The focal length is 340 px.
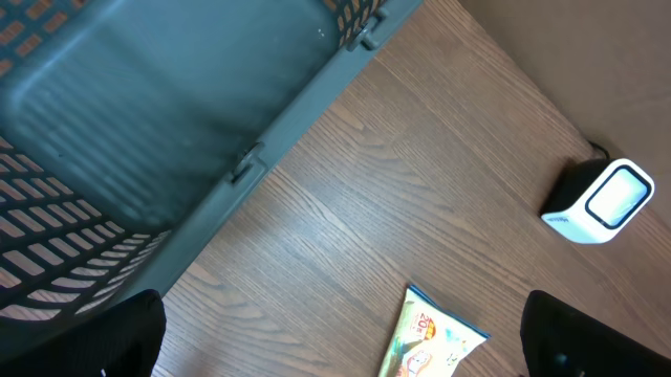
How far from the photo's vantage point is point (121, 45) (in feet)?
1.270

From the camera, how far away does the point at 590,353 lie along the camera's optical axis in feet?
0.214

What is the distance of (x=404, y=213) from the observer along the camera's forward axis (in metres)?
0.493

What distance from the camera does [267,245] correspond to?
446 mm

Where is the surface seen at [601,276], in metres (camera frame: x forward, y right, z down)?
(0.576, 0.452, 0.150)

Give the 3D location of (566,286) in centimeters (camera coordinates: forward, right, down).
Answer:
(55.9, 38.1, 16.1)

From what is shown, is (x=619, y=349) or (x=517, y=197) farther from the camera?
(x=517, y=197)

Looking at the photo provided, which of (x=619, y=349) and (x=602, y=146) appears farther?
(x=602, y=146)

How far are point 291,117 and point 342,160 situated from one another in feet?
0.986

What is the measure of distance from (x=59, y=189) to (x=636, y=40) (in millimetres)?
671

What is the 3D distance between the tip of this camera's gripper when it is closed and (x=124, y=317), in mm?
51

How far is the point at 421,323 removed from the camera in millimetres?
488

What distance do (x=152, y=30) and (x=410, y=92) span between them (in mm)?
343

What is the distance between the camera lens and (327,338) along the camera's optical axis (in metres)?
0.463

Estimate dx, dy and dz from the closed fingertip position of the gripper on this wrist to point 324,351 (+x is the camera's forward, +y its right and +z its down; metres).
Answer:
(0.366, -0.016, 0.187)

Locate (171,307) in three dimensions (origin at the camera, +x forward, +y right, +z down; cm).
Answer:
(41.6, -20.4, 14.5)

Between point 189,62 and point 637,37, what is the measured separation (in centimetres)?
53.6

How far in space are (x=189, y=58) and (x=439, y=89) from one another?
0.348 metres

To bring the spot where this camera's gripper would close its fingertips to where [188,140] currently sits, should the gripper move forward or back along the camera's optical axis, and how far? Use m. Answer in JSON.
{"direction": "forward", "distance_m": 0.307}

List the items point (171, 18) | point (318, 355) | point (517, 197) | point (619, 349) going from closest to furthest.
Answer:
point (619, 349), point (171, 18), point (318, 355), point (517, 197)

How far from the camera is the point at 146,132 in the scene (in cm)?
39.2

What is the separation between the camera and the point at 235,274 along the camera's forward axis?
43.6cm

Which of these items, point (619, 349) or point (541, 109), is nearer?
point (619, 349)

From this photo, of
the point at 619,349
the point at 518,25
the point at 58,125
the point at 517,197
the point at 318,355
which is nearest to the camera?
the point at 619,349

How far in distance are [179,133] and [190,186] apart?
0.211 ft

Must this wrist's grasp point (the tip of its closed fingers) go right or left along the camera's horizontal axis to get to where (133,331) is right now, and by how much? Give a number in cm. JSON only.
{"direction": "left", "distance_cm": 4.5}

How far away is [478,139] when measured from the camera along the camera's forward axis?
0.525 metres
